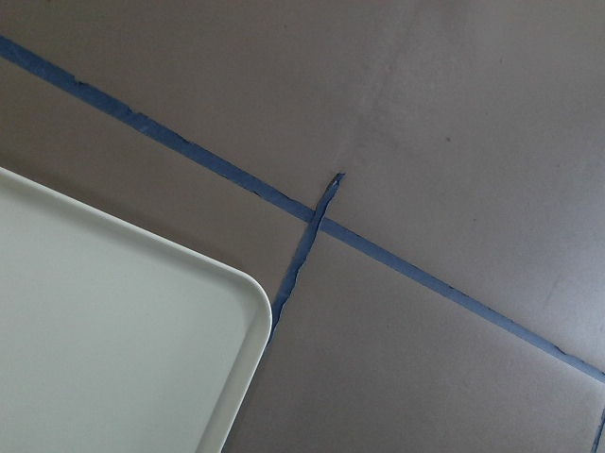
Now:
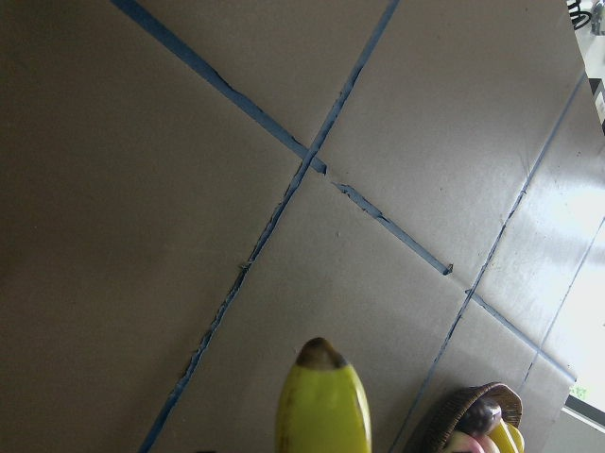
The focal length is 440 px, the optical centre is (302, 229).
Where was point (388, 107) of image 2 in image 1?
out of view
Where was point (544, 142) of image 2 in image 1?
out of view
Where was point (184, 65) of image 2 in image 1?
[541, 352]
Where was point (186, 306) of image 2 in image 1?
out of view
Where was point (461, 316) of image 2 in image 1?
out of view
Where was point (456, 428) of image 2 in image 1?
out of view
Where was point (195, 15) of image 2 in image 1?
[545, 317]
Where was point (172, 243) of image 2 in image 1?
out of view
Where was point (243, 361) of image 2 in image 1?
out of view
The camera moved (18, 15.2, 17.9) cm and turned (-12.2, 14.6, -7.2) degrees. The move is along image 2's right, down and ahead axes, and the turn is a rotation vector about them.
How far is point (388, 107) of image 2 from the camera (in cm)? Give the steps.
Same point in image 1: out of view, so can't triangulate
Depth ≈ 43.0 cm
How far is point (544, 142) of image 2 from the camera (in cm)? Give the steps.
Same point in image 1: out of view, so can't triangulate
Depth ≈ 66.8 cm
